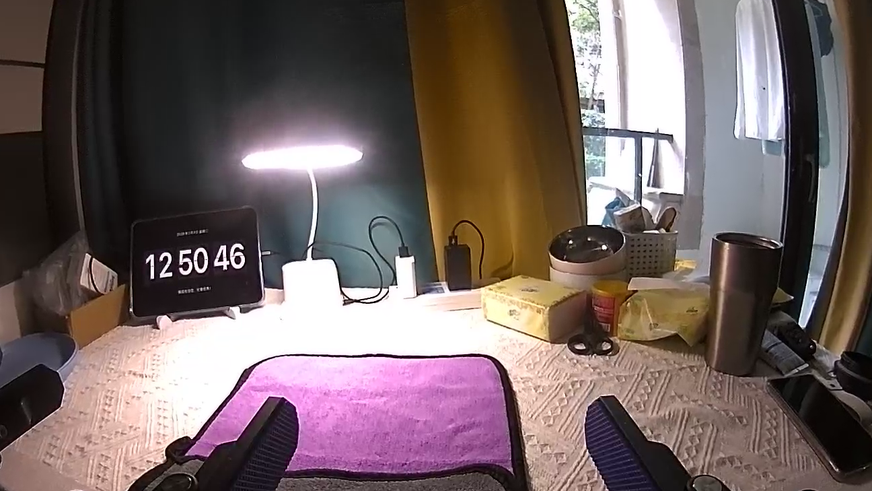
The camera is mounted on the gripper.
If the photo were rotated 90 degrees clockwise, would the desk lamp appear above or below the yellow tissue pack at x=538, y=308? Above.
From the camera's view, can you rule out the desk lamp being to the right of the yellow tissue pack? Yes.
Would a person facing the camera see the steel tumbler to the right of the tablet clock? No.
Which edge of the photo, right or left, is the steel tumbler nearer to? Right.
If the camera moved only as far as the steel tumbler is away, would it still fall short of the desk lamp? Yes.
